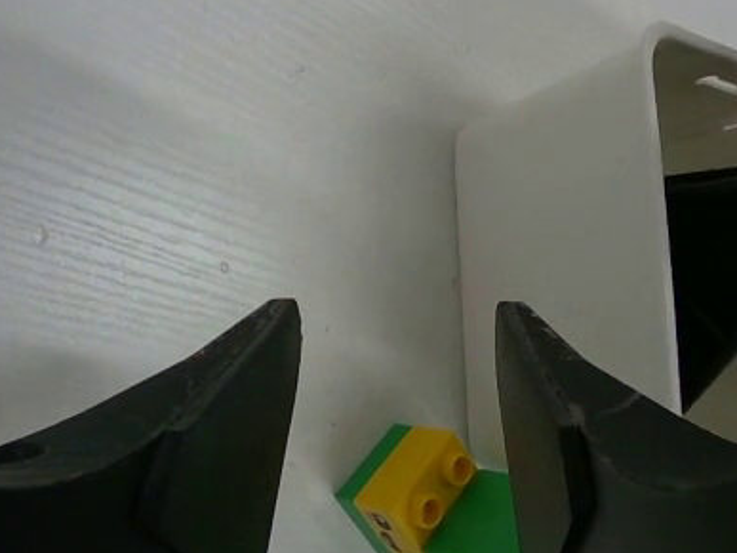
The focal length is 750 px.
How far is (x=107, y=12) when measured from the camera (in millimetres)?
200

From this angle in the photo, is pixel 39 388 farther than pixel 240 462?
Yes

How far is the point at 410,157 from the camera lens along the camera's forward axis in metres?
0.258

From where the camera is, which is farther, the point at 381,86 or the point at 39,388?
the point at 381,86

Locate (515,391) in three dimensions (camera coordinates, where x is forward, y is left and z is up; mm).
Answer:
(123, -25, -19)

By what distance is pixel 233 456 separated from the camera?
103 millimetres

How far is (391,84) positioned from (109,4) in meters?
0.095

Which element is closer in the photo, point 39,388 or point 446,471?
point 39,388

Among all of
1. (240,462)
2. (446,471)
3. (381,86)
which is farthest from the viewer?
(381,86)

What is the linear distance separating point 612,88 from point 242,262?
114mm

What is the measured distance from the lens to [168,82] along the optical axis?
0.209 metres

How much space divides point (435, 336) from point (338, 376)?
1.63 inches

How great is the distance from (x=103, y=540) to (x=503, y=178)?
18.9cm

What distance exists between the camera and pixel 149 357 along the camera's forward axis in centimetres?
20.1

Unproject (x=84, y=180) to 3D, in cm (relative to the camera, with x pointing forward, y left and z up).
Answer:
(19.4, 7.2, 2.5)

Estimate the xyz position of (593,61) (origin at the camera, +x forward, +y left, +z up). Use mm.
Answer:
(325, -102, 97)

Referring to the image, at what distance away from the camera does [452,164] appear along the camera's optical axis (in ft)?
0.884

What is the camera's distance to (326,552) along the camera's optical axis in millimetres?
228

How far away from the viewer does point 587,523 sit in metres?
0.071

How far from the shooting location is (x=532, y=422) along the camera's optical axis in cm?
10.5

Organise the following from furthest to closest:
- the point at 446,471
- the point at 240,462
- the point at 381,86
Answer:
the point at 381,86, the point at 446,471, the point at 240,462

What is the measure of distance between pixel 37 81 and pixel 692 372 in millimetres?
185
